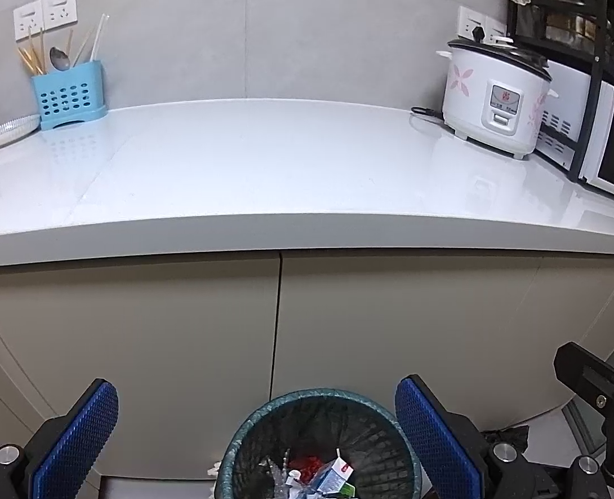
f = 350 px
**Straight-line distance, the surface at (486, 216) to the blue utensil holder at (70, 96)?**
77.7 cm.

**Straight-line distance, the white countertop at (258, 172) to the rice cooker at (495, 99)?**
51.0 cm.

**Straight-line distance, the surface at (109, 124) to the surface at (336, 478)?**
78.1 cm.

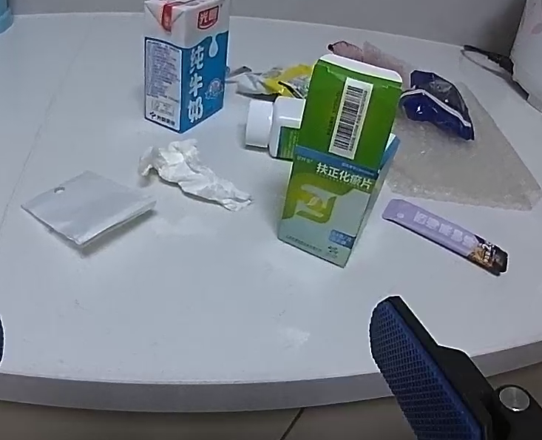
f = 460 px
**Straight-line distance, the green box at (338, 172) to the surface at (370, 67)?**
6.0 cm.

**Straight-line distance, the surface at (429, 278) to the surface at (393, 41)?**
49.0 cm.

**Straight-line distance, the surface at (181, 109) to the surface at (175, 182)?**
7.7 cm.

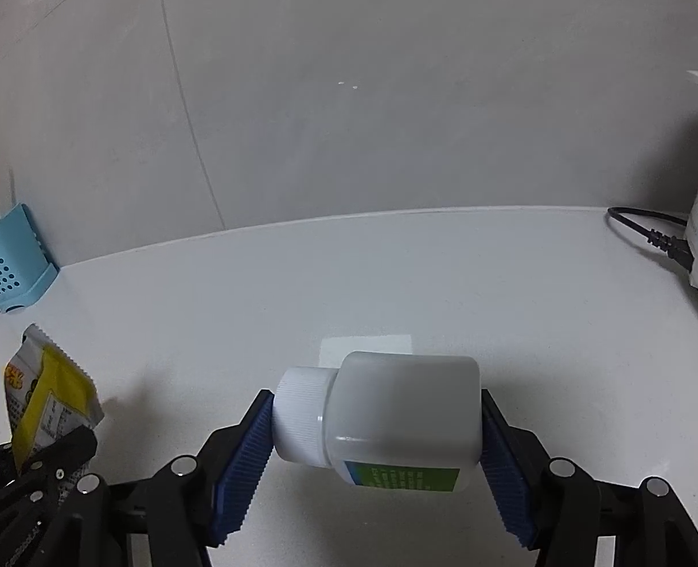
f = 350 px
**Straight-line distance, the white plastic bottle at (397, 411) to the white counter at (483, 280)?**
17.5 cm.

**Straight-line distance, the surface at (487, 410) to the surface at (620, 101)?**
32.5 cm.

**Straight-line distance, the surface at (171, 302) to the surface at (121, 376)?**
8.3 cm.

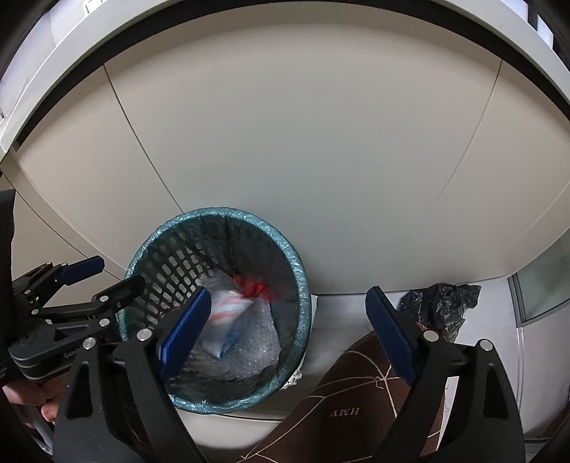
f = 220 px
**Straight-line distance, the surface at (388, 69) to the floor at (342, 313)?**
67.5 cm.

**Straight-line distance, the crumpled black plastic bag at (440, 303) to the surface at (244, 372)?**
59.1 cm.

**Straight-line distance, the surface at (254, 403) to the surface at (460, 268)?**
60.1 cm.

